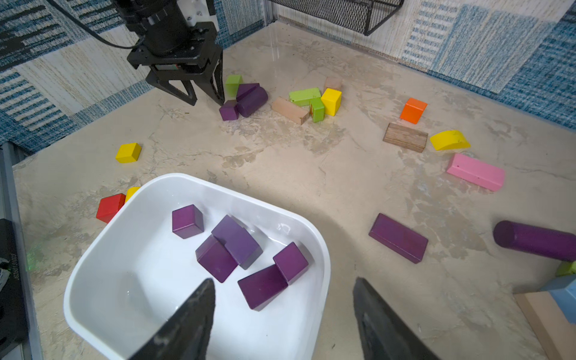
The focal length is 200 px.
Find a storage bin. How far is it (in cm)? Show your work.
Position in the image: (103, 299)
Endpoints: (75, 266), (330, 266)
Size in the image = 330 - 75 = 255 px
Real size ≈ 25.5 cm
Distance = focal length * real size / size in the image = 200 * 25.5 / 255 = 20.0 cm
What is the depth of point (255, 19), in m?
0.656
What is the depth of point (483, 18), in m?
0.350
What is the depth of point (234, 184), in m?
0.322
